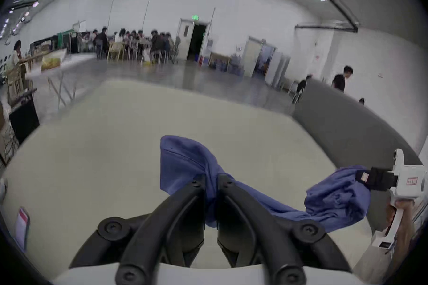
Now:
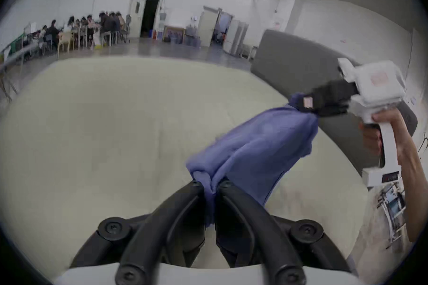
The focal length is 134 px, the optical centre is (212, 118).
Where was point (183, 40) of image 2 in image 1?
[228, 68]
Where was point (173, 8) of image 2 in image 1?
[219, 36]
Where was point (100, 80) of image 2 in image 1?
[168, 118]
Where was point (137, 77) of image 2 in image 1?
[200, 120]
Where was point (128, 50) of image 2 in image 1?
[176, 72]
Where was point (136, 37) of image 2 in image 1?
[183, 59]
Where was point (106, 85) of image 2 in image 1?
[175, 125]
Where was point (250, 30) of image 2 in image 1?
[292, 63]
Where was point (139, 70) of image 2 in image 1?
[200, 112]
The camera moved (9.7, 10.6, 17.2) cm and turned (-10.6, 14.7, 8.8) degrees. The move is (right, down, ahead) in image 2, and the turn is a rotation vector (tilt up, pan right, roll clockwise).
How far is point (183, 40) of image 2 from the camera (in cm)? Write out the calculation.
In image 1: (228, 68)
Lens distortion: too large to triangulate
Depth by eye ≈ 539.1 cm
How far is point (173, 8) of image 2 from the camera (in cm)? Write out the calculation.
In image 1: (219, 36)
Lens distortion: too large to triangulate
Depth by eye ≈ 472.2 cm
